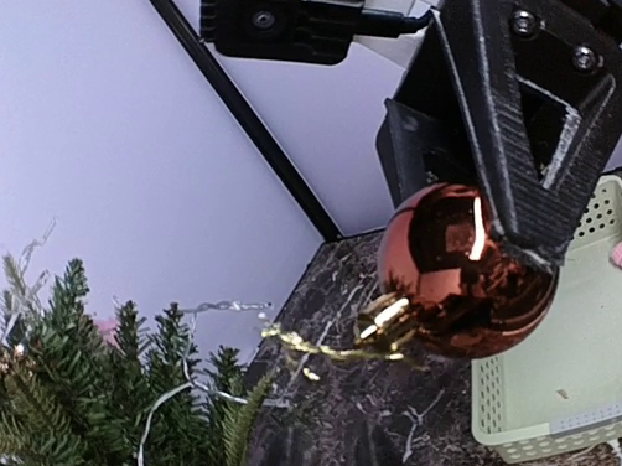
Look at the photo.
> Would the gripper be moving toward the copper-coloured ball if it traveled left?
no
> Can you confirm whether the gripper is to the right of the pale-green perforated plastic basket near (621, 358)?
no
> Does moving the copper-coloured ball to where the pale-green perforated plastic basket near (621, 358) is mean moving it farther from the camera or closer to the camera?
farther
> Should the gripper go down or up in the frame to widen its gap from the copper-coloured ball?
down
